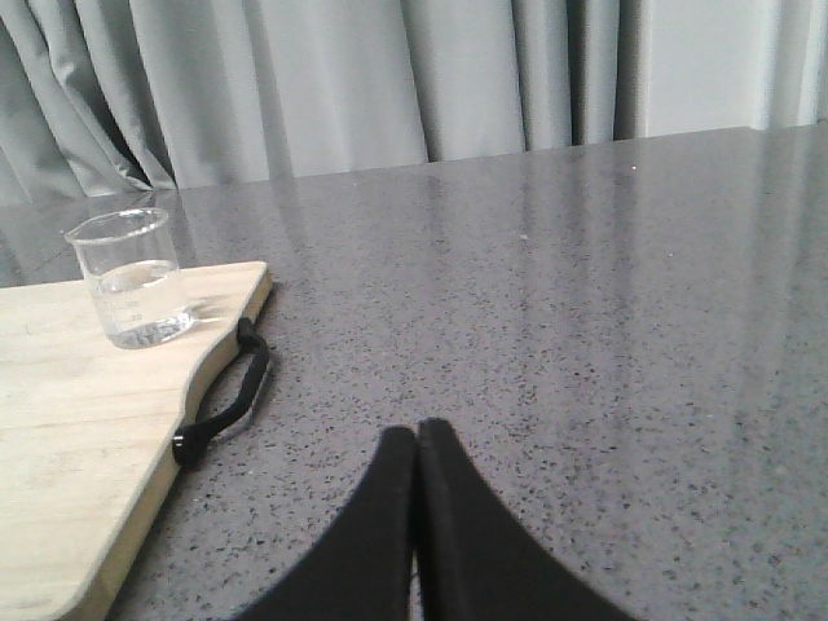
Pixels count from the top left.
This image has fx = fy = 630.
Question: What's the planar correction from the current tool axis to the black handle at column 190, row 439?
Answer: Go 91mm left and 74mm down.

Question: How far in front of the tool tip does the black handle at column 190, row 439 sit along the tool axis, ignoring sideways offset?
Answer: About 125mm along the axis.

